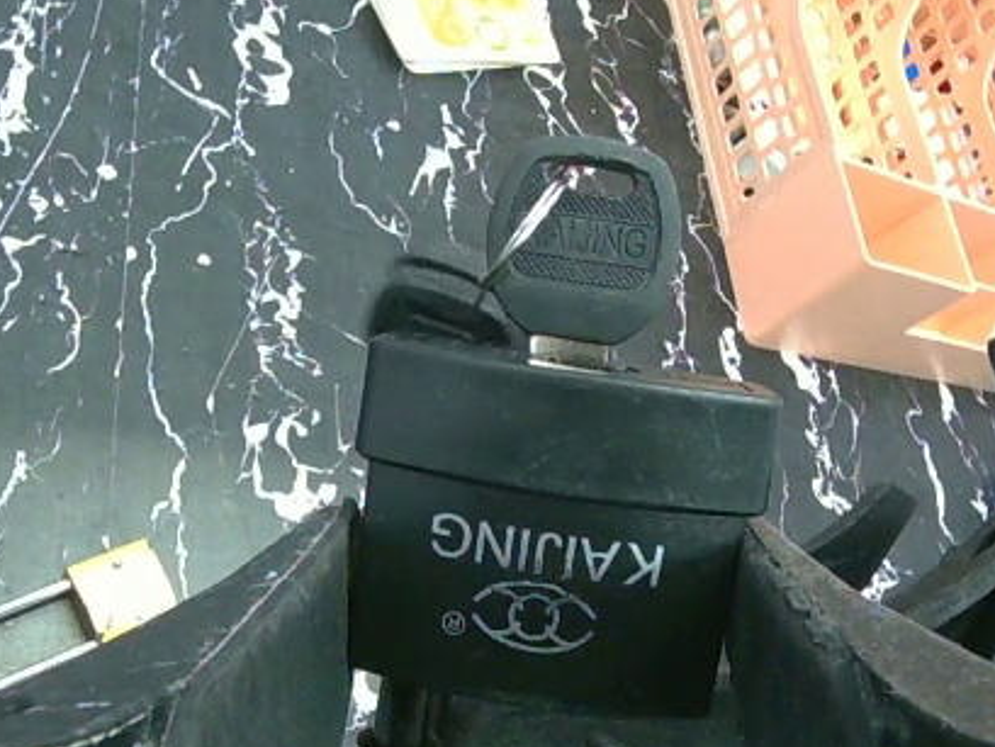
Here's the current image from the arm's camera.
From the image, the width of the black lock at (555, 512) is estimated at 5.1 cm.
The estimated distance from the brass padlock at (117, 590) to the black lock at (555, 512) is 21.9 cm.
